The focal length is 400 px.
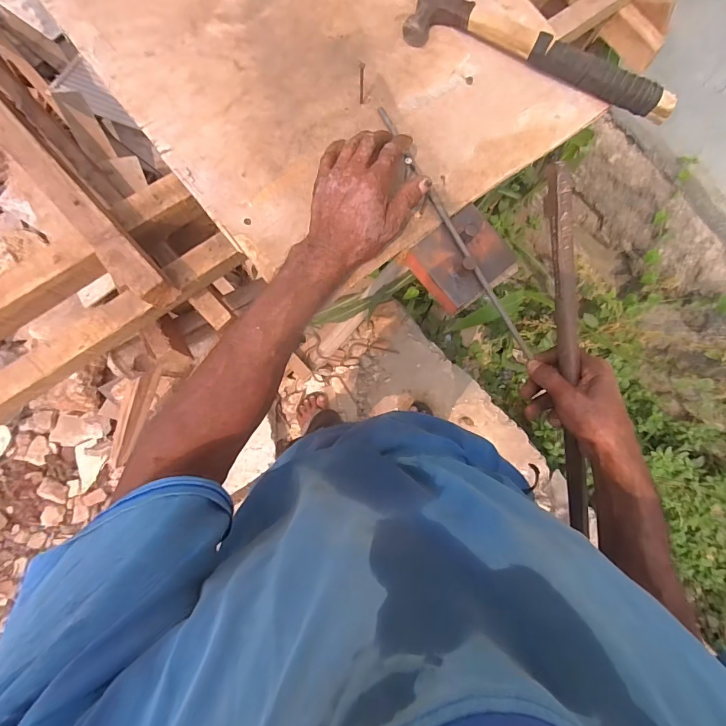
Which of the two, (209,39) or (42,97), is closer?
(209,39)

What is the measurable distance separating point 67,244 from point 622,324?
146.1cm

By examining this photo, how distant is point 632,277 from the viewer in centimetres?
128.9

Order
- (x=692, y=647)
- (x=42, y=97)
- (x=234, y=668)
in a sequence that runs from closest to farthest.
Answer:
(x=234, y=668) → (x=692, y=647) → (x=42, y=97)

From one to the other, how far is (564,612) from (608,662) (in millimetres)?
24

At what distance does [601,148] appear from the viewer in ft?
3.552

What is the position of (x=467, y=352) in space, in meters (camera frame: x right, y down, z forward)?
(0.500, -0.058, 1.849)

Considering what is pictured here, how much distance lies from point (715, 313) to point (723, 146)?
0.510m

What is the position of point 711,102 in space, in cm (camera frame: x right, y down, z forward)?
(81.2, -60.9, 82.3)

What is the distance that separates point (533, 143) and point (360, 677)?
52.9cm

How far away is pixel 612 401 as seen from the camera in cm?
36.0

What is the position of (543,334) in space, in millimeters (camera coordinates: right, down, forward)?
(737, -125, 1559)

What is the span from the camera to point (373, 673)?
6.27 inches

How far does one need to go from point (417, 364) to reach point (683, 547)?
4.744 feet

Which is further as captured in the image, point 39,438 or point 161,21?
point 39,438

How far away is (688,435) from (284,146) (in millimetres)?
1818

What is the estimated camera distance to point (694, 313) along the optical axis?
1.208m

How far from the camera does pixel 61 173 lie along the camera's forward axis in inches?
18.00

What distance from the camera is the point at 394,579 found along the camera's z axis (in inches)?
8.04

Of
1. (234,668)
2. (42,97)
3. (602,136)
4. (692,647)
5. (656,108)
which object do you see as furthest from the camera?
(42,97)

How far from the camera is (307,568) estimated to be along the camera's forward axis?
0.212 m

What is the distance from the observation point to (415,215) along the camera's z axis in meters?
0.446

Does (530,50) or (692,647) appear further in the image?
(530,50)
